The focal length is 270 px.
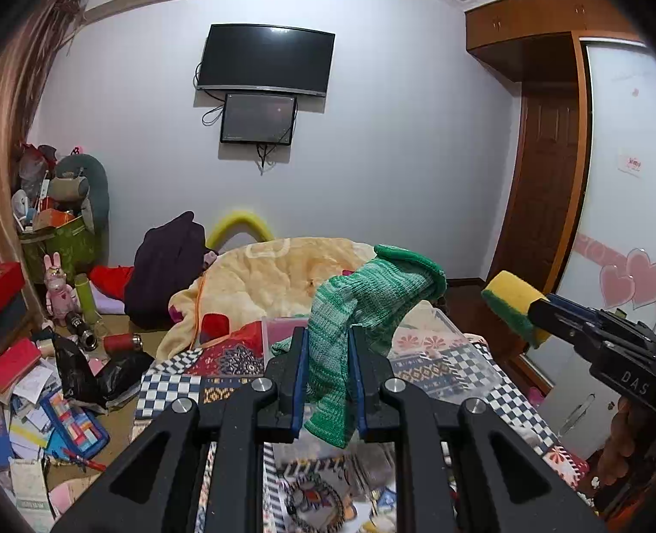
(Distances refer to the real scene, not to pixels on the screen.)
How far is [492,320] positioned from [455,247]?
2.263 feet

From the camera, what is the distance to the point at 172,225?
85.5cm

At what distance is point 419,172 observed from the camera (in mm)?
1675

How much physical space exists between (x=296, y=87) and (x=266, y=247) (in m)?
0.981

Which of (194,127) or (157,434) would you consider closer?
(157,434)

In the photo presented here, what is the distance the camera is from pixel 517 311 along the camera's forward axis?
0.151 m

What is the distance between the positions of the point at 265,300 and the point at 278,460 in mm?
541

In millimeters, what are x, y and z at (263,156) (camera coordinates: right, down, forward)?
(-369, -626, 1389)

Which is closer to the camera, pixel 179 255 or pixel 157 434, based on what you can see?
pixel 157 434

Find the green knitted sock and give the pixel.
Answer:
[351,309]

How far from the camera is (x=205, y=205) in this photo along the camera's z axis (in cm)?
140.4

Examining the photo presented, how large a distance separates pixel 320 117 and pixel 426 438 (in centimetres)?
160.8

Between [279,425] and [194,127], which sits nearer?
[279,425]

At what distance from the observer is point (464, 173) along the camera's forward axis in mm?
1775

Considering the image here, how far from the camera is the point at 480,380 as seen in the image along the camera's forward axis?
0.996ft

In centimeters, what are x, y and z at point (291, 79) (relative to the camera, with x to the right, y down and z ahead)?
(-20.4, -102.4, 117.5)

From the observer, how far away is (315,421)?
0.110 m

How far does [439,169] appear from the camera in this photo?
1.707m
